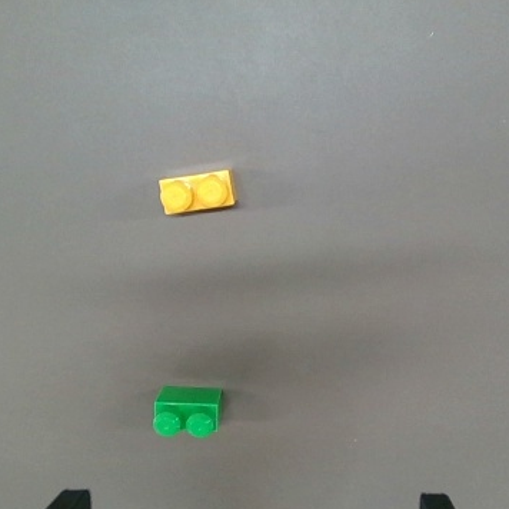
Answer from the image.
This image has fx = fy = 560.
(1) Tell me how wide the yellow block at (198,192) is. Measure in metres.
Solution: 0.032 meters
(2) From this photo, how wide is the green block at (192,409) in metres?
Solution: 0.062 meters
(3) Estimate the distance between the camera and the yellow block at (198,192). Measure in metres.
Solution: 0.483 meters
(4) Let me know the depth of the green block at (192,409). Measure in metres.
Solution: 0.537 meters
(5) How long is the yellow block at (198,192) in actual size in metres?
Solution: 0.064 meters
